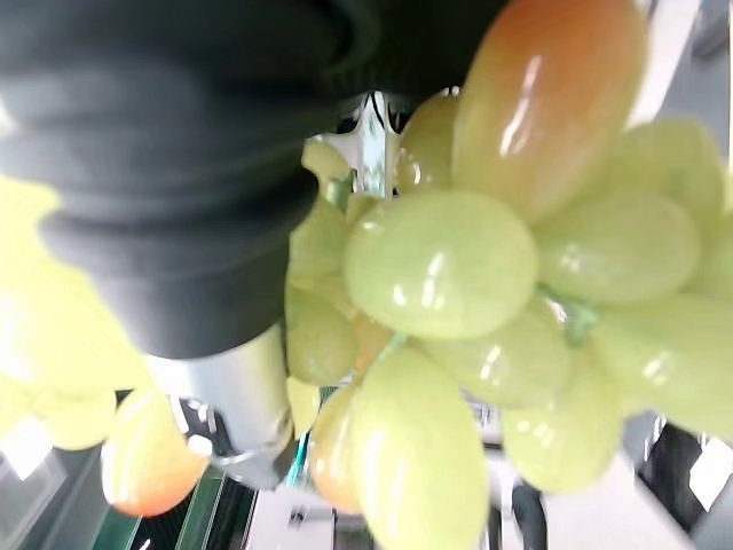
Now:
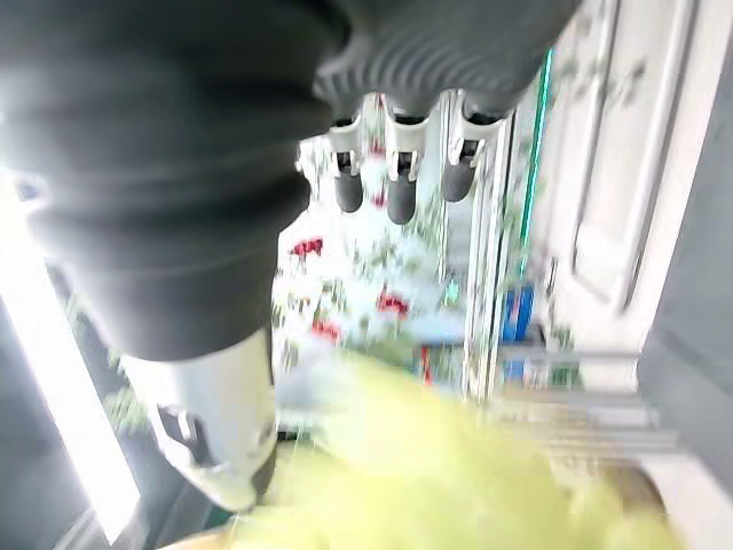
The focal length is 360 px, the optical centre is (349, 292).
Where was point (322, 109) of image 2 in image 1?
on the gripper
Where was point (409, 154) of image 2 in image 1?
moved
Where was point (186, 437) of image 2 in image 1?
on the gripper
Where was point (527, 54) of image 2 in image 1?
on the gripper
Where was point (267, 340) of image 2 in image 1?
on the gripper
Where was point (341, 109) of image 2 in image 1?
on the gripper
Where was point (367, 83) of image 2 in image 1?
on the gripper
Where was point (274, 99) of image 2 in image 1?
on the gripper
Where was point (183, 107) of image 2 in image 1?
on the gripper
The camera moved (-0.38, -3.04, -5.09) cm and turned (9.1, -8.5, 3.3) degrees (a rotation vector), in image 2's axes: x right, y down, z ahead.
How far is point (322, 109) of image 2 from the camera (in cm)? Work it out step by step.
Match in image 1: it moves with the camera, so can't triangulate
Depth by eye ≈ 6.2 cm
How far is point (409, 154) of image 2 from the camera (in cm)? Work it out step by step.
Match in image 1: it moved, so can't triangulate
Depth by eye ≈ 15.1 cm
